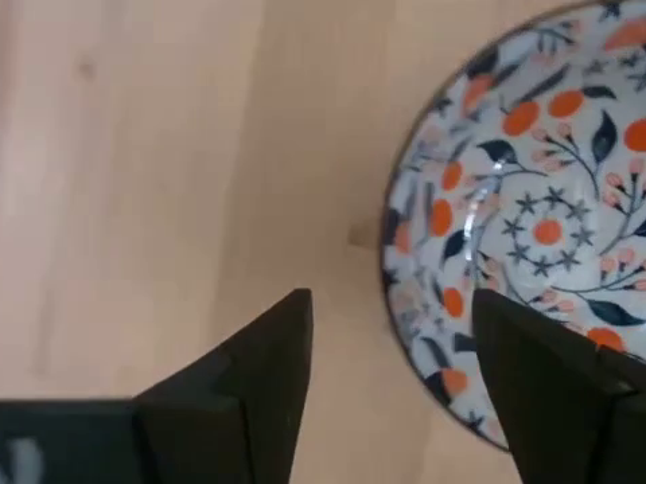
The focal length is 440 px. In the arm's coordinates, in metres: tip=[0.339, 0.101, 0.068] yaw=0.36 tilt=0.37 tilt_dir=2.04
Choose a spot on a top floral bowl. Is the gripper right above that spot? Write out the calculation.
Top floral bowl: at (582, 196)
Going straight down, the gripper lands at: (387, 310)
Gap right in the picture: about 0.073 m
Gap up in the picture: about 0.037 m
Picture right, in the arm's axes = (cos(yaw), sin(yaw)) = (cos(0.36), sin(0.36)) = (0.936, 0.352)
Picture up, in the arm's axes = (-sin(yaw), cos(yaw)) = (-0.352, 0.936)
Move = gap right * picture right + gap up * picture up = 0.073 * (0.936, 0.352) + 0.037 * (-0.352, 0.936) = (0.055, 0.060) m
Target = tip + move = (0.339, 0.101) + (0.055, 0.060) = (0.394, 0.161) m
Distance to move = sqrt(0.055^2 + 0.060^2) = 0.081 m
Lined up (within 0.02 m)? 0.081 >= 0.02, so no
